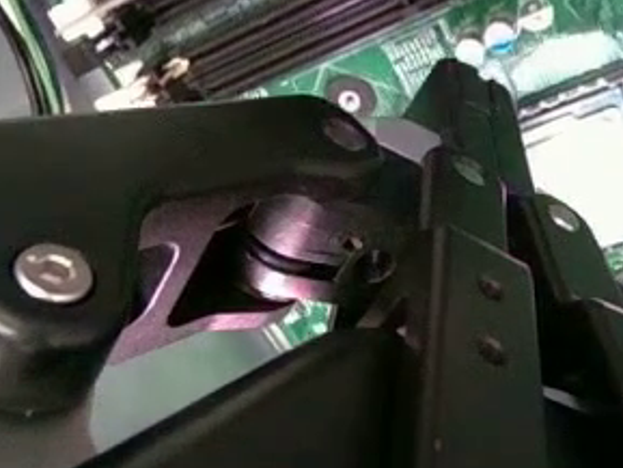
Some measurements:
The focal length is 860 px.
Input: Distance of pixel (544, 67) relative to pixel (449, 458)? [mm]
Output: 128mm
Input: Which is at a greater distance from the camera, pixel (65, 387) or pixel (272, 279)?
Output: pixel (272, 279)
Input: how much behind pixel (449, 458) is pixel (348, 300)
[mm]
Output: 43mm
